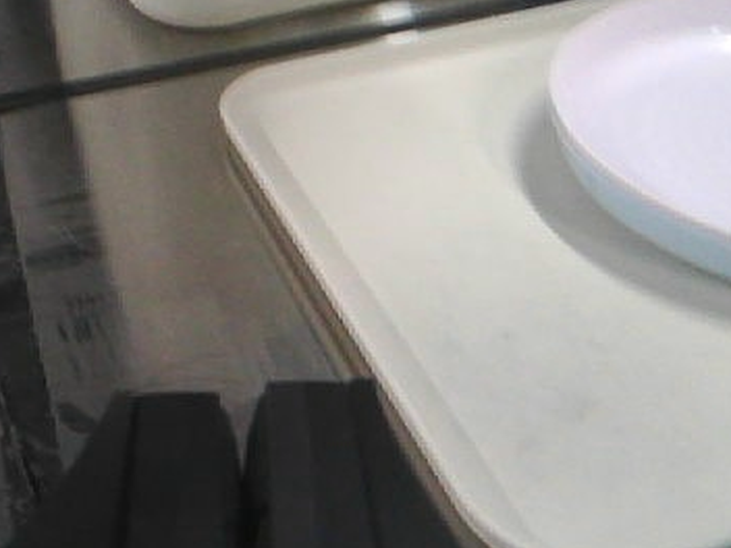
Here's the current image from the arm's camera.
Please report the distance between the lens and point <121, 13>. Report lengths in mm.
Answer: 503 millimeters
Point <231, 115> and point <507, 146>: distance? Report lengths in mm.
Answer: 110 millimeters
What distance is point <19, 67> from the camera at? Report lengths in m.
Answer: 0.461 meters
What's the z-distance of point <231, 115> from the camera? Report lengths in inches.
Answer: 16.1 inches
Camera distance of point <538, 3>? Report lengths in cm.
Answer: 51.3 centimeters
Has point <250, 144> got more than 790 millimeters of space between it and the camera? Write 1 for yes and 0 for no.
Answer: 0
